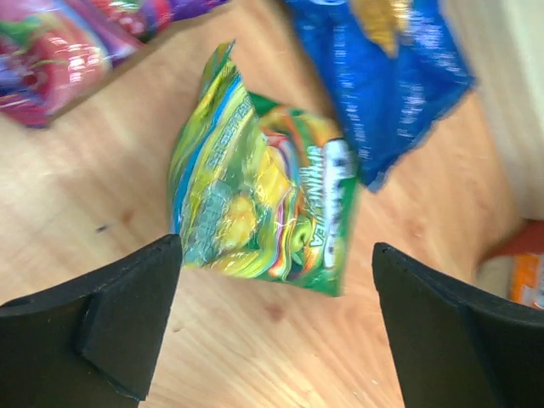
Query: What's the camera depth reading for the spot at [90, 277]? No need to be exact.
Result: As far as I can tell, the spot at [90, 277] is 97 millimeters from the camera.
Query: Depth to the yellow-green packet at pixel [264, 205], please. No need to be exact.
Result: Looking through the camera, the yellow-green packet at pixel [264, 205] is about 186 millimeters away.
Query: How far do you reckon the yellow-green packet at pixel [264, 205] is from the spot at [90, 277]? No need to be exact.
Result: The Euclidean distance from the yellow-green packet at pixel [264, 205] to the spot at [90, 277] measures 103 millimeters.
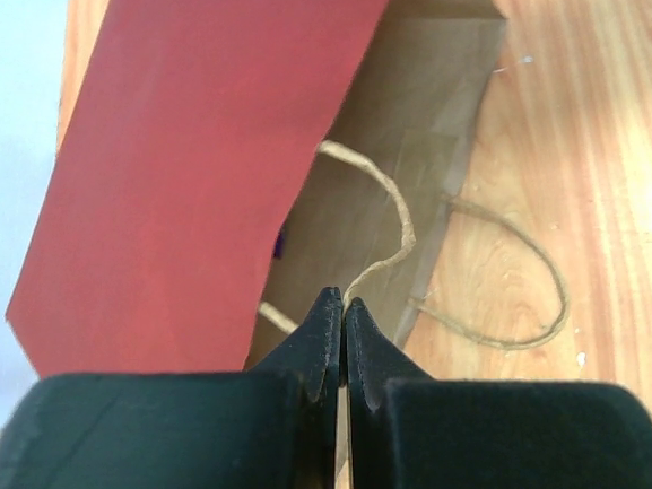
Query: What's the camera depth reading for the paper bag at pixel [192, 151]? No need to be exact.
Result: As far as I can tell, the paper bag at pixel [192, 151] is 221 millimeters from the camera.
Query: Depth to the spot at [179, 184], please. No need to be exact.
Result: Looking through the camera, the spot at [179, 184] is about 222 millimeters away.
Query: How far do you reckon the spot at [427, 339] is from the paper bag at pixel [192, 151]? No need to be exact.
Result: The Euclidean distance from the spot at [427, 339] to the paper bag at pixel [192, 151] measures 185 millimeters.
